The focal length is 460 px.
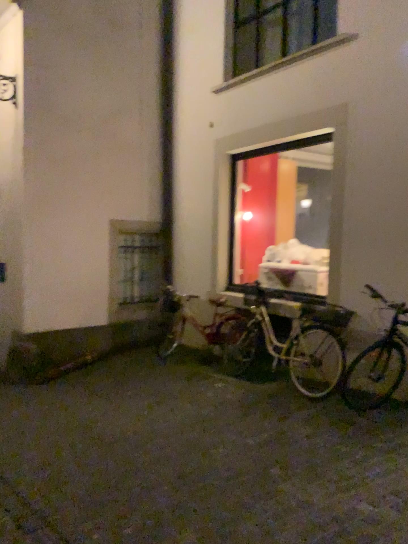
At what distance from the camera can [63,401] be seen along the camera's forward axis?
4898 millimetres

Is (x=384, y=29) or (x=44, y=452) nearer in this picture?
(x=44, y=452)

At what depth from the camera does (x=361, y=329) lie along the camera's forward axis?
442 centimetres

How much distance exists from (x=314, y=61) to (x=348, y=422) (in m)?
3.59

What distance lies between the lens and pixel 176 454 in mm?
3359

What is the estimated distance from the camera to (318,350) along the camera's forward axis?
464cm

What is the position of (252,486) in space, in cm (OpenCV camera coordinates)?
(31, 137, 284)

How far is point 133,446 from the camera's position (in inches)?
140

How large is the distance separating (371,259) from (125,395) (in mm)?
2920

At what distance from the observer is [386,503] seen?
8.43 feet

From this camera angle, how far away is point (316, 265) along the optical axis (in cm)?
495

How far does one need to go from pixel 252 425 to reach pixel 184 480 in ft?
3.44

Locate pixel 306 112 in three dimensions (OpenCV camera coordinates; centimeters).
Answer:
(110, -164, 488)

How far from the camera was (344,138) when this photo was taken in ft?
14.9

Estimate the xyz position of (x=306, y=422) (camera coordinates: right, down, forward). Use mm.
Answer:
(865, 1319, 3832)

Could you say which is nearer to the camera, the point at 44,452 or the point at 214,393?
the point at 44,452

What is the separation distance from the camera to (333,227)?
15.4 feet

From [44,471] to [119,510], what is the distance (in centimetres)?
85

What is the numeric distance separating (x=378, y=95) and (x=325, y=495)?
346cm

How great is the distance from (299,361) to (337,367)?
39 centimetres
